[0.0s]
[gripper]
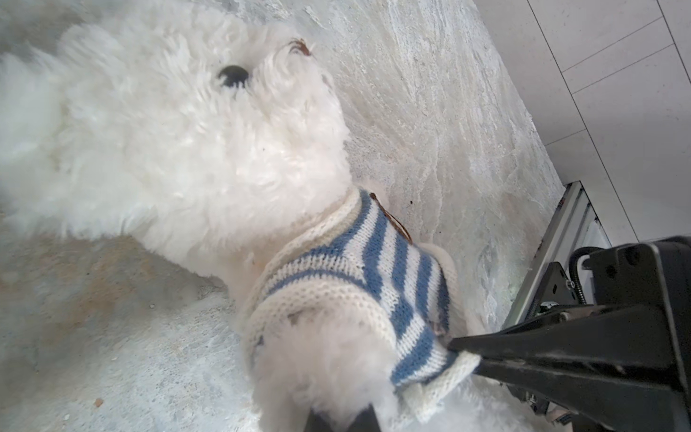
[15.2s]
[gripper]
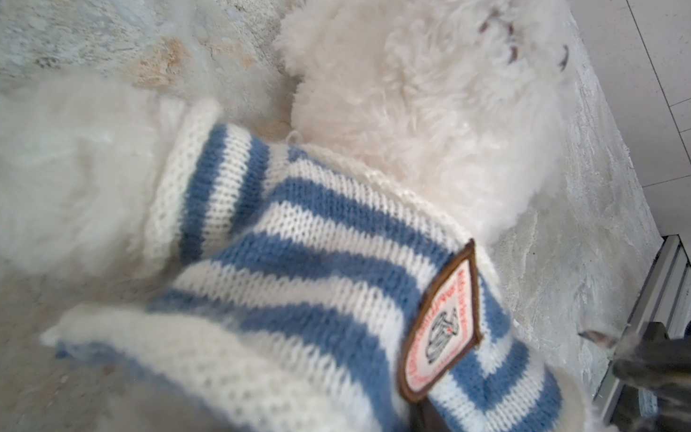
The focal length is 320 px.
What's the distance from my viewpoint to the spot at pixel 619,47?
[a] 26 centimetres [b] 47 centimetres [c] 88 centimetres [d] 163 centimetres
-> [b]
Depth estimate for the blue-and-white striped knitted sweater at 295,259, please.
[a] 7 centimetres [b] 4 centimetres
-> [a]
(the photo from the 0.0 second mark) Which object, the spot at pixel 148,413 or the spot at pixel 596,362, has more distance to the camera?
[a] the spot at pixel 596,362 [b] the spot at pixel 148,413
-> [b]
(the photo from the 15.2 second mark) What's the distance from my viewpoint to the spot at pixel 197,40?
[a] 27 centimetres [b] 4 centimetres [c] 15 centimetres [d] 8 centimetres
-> [c]
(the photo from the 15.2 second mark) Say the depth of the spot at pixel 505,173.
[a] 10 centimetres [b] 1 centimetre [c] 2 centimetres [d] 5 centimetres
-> [a]
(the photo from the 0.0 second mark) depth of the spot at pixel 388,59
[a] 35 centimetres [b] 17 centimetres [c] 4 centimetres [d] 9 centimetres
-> [a]
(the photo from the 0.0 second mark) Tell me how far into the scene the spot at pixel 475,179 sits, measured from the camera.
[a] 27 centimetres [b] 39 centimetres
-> [b]
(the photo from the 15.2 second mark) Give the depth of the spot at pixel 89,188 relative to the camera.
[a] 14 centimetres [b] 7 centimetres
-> [b]
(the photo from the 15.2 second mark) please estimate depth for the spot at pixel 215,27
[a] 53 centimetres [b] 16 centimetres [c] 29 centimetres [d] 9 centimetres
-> [b]
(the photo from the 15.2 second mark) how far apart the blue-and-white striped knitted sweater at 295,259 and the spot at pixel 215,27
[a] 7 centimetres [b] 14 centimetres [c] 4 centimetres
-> [b]
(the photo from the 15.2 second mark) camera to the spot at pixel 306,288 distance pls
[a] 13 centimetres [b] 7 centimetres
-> [b]
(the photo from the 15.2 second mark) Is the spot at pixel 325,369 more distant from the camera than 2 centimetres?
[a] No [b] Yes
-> [b]
